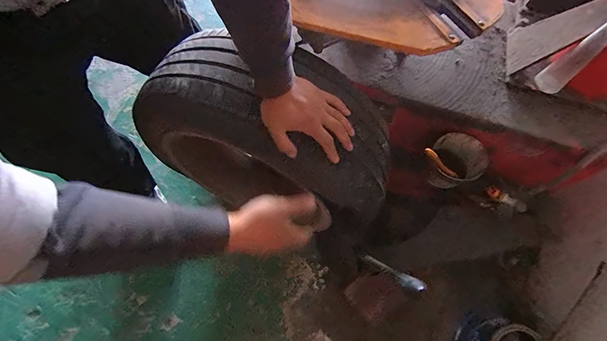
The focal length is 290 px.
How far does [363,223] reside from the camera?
2.204 feet

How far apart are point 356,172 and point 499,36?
0.609 metres

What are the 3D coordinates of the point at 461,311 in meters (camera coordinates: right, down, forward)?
(0.486, 0.434, 0.906)

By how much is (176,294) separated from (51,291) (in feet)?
1.203

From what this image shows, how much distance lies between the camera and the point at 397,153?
825mm

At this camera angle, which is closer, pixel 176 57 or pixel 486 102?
pixel 176 57

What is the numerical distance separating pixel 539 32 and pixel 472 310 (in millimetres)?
784

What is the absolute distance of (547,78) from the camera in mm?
702

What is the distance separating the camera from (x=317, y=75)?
1.799 feet

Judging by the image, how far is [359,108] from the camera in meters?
0.561

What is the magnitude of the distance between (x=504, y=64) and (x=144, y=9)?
0.836 m

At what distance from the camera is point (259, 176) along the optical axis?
0.931 meters

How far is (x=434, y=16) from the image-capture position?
52.9 centimetres

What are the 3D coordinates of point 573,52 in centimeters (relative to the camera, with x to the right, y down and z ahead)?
(59.2, -26.0, 64.7)

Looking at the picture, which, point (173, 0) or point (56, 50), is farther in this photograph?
point (173, 0)

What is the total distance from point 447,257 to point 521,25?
2.220 ft

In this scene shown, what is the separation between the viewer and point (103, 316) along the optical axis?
2.975ft

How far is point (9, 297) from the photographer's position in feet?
2.934

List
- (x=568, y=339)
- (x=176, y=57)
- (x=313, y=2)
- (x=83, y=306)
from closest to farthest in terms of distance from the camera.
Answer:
(x=313, y=2) → (x=176, y=57) → (x=568, y=339) → (x=83, y=306)

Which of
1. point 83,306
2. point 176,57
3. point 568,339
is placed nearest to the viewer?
point 176,57

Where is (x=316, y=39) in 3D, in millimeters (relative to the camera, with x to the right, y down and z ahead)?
(30, -287, 646)

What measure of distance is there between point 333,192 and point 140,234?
1.198ft

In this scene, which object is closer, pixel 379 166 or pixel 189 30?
pixel 379 166
